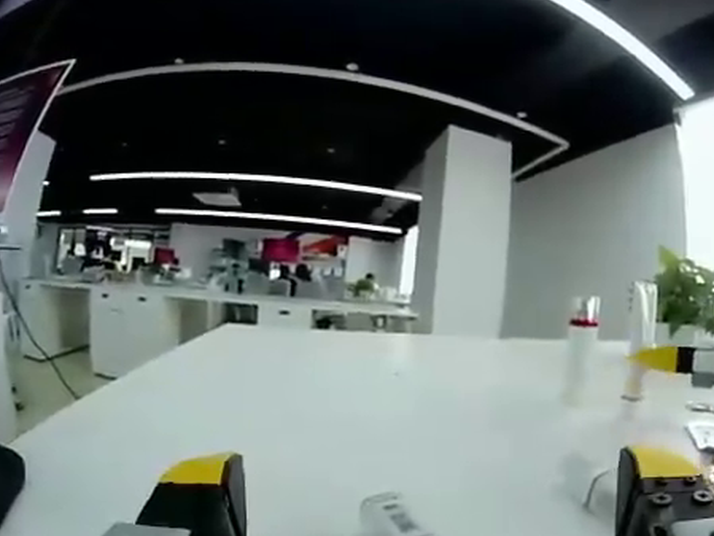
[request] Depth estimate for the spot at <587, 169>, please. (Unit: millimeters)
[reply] 2665 mm
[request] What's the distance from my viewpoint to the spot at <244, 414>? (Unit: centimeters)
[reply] 33.4 cm
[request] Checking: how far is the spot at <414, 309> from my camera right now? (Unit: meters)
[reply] 3.203 m
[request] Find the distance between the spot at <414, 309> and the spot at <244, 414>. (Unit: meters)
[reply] 2.959 m
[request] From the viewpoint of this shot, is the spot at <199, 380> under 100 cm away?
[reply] yep
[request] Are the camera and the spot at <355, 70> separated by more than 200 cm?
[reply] yep
